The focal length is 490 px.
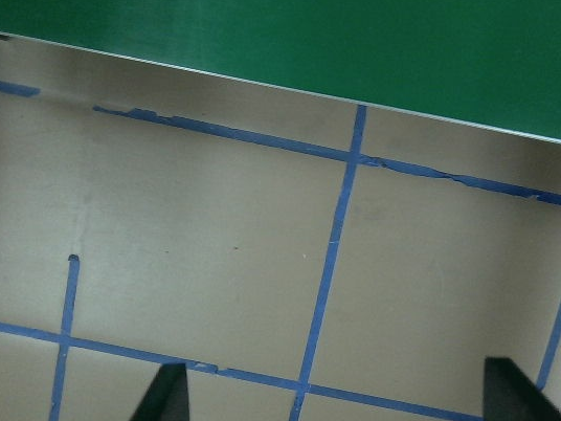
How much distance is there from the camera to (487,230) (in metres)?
0.47

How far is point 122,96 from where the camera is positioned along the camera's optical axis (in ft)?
1.51

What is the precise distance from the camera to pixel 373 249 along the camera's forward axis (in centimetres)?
47.7

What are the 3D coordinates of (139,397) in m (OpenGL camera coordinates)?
(-0.145, -0.193, -0.514)

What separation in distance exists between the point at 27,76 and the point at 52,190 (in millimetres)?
109

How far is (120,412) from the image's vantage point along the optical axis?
0.52m

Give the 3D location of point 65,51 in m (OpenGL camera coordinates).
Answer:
(-0.200, 0.148, -0.455)

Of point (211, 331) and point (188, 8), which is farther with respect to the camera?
point (211, 331)

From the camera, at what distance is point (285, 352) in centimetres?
49.9

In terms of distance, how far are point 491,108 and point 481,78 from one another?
25 mm

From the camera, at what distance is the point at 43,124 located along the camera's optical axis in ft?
1.54

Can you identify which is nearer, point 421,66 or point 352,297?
point 421,66

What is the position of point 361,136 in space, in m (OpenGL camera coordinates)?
(0.077, 0.070, -0.458)

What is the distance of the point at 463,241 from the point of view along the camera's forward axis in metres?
0.47

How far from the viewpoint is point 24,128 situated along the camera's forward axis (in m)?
0.47

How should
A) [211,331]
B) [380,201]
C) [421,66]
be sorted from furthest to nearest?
[211,331] > [380,201] > [421,66]

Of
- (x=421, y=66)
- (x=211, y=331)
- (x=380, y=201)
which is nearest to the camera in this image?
(x=421, y=66)

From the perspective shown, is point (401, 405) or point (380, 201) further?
point (401, 405)

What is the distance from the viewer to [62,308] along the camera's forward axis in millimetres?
500

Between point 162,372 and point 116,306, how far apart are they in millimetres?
384

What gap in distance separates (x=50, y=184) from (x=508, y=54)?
0.43 metres

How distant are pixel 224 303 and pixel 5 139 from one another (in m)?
0.26

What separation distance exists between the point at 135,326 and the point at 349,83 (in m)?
0.32
